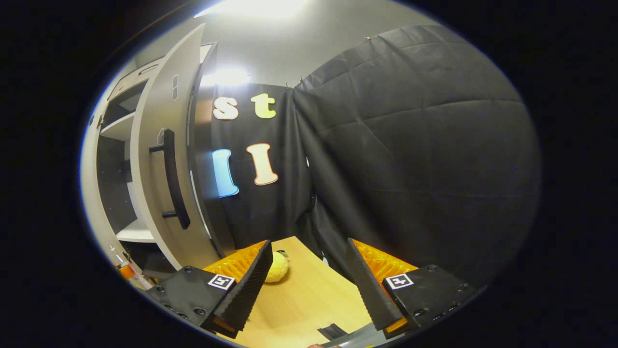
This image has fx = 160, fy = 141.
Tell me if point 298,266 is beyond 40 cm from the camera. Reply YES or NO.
YES

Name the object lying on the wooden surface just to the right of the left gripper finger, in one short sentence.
It is a round yellow object that looks like a ball.

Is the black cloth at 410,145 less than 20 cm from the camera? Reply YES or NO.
NO

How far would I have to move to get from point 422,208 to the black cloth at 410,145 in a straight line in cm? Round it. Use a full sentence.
The direct distance between point 422,208 and the black cloth at 410,145 works out to 25 cm.

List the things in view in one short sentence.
In view are a cabinet with an open door, black cloth, colorful letters, a yellow round object, a wooden surface and two gripper fingers.

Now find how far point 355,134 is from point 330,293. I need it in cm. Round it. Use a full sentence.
The Euclidean distance from point 330,293 to point 355,134 measures 71 cm.

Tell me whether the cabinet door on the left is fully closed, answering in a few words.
No, it's open.

